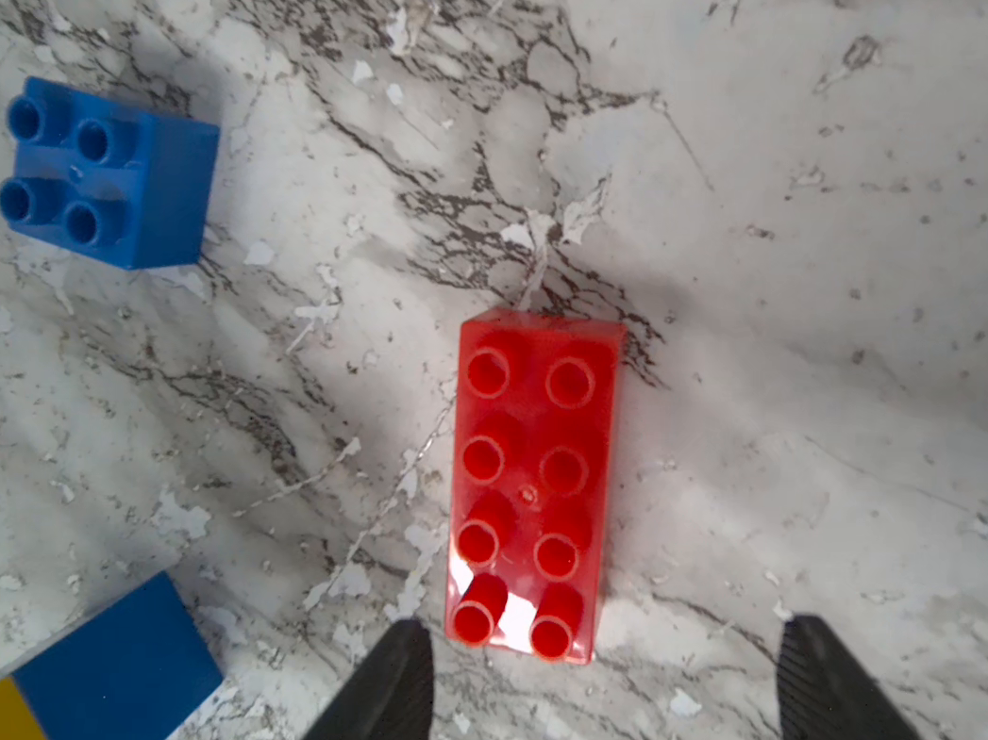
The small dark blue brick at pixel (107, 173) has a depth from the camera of 5.2 inches.
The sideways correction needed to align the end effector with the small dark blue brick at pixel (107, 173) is 4.0 inches left.
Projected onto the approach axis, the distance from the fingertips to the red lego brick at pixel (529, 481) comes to 1.4 inches.
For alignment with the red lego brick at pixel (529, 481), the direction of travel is left.
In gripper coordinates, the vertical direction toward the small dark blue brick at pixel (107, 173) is up.
